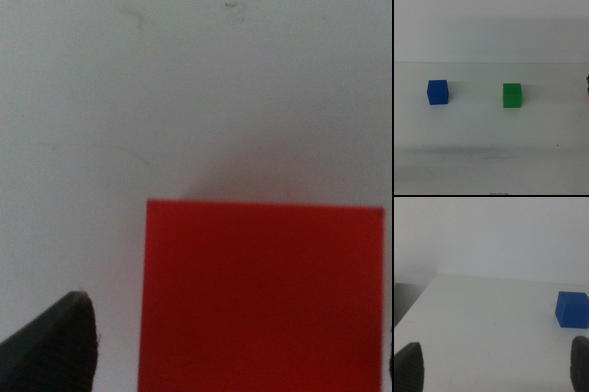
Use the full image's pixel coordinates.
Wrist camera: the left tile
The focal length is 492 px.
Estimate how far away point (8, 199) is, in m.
0.157
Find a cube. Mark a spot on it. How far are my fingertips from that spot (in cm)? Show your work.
Where the fingertips would meet: pixel (246, 326), depth ≈ 11.9 cm
Cube: pixel (263, 294), depth ≈ 10.7 cm
Forward = object depth - fingertip depth = 10.7 - 11.9 = -1.2 cm
Right of the fingertips ≈ 0.3 cm
Down from the fingertips ≈ -1.0 cm
Distance = √(forward² + right² + down²) = √((-1.2)² + 0.3² + (-1.0)²) = 1.6 cm
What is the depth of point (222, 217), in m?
0.108
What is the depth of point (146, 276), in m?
0.107
